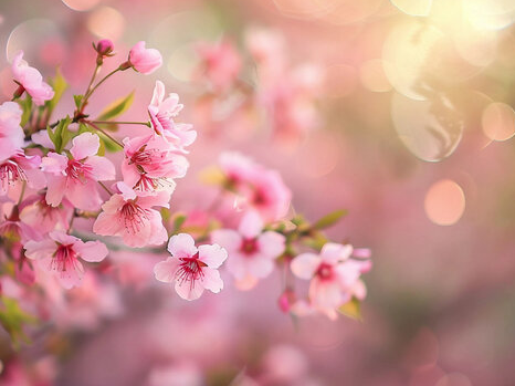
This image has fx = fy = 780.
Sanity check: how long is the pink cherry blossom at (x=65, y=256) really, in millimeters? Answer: 29mm
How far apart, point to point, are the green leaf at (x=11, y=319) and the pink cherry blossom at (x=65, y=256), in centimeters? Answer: 7.2cm
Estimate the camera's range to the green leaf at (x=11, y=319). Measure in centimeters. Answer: 34.3cm
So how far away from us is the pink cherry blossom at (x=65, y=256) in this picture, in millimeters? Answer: 289mm
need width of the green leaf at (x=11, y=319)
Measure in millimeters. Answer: 11mm
